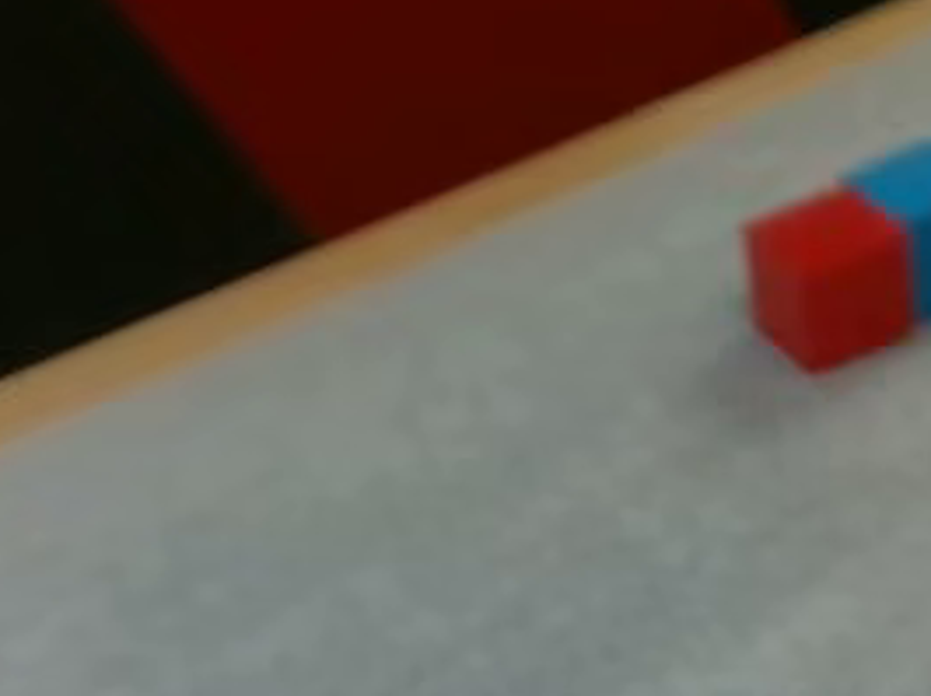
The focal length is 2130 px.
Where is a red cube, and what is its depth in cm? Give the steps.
Pixel: (831, 257)
Edge pixels: (755, 308), (909, 249)
Size in pixels = sqrt((909 - 755)^2 + (308 - 249)^2) = 165 px
Real size: about 5.3 cm
Distance from the camera = focal length * real size / size in pixels = 2130 * 5.3 / 165 = 68.4 cm
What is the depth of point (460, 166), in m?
1.160
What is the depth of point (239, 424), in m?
0.699
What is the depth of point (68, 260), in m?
1.063
